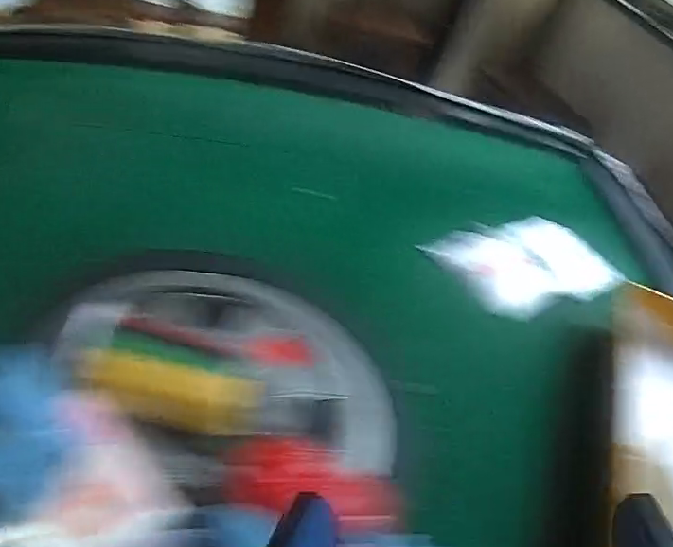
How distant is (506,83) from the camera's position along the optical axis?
180.8cm

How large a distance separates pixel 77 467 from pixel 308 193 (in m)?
0.275

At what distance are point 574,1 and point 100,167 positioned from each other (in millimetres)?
1823

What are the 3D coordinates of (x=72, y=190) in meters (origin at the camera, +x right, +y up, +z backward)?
(-0.184, 0.061, -0.374)

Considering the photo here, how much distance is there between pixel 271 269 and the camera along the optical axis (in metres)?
0.364

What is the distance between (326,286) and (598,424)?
0.633 feet

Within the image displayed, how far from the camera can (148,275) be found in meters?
0.333

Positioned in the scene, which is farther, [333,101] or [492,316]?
[333,101]

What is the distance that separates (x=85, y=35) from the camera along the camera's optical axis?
0.546 m

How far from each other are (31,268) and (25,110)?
199 mm

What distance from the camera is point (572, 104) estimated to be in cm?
167.5

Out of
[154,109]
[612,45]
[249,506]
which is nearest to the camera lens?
[249,506]

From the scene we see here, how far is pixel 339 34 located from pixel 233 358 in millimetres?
1867

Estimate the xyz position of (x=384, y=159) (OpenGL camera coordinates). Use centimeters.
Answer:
(3.9, 10.0, -50.5)

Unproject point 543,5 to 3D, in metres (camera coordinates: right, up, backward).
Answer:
(0.691, 1.004, -1.885)

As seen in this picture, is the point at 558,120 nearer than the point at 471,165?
No

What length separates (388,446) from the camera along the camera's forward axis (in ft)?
0.940

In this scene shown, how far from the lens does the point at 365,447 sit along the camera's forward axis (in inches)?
11.14

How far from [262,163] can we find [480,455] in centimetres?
27.7

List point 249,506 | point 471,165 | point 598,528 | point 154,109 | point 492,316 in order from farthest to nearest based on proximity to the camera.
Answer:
point 471,165 > point 154,109 > point 492,316 > point 598,528 > point 249,506

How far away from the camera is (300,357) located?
1.039 ft

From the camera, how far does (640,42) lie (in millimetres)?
1395

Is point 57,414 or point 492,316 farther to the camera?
point 492,316
